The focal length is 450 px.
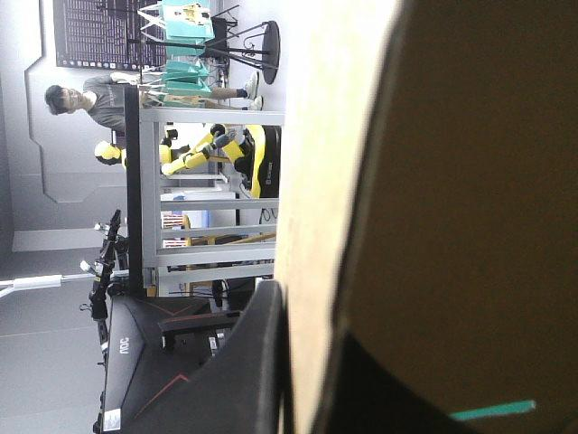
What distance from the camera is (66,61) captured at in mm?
4399

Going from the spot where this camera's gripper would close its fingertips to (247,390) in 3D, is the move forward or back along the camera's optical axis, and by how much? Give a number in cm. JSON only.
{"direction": "back", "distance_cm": 5.1}

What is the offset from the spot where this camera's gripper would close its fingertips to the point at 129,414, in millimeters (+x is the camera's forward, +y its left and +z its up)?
(1256, 476, -639)

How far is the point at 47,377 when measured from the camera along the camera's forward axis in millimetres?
3207

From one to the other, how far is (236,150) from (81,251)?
2.160m

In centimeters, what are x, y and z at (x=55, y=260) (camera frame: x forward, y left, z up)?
(441.3, 224.7, -64.6)

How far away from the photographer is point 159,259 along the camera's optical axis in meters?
1.966

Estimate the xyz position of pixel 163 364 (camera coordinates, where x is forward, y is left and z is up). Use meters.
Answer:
(1.565, 0.425, -0.592)

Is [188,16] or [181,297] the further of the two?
[188,16]

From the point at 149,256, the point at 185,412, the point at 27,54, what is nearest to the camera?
the point at 185,412

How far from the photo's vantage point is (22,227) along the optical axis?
15.020ft

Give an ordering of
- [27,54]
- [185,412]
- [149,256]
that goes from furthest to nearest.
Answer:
[27,54], [149,256], [185,412]

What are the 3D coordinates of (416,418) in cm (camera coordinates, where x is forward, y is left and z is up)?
(6.0, -1.7, -3.0)

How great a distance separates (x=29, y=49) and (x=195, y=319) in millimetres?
3817

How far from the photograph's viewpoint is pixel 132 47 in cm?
453.4

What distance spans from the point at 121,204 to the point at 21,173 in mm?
976

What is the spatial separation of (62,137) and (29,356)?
6.911 feet

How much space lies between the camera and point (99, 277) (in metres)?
1.990

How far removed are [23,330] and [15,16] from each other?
284.1 cm

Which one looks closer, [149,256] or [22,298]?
[149,256]

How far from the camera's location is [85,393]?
312.3 centimetres

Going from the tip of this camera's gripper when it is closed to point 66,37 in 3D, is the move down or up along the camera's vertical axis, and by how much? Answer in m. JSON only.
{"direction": "up", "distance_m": 1.549}

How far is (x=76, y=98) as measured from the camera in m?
3.525

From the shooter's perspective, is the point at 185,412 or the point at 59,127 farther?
the point at 59,127

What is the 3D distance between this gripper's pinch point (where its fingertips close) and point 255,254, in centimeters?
200.7

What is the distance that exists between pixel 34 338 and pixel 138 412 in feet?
8.701

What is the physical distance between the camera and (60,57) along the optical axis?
4.375 m
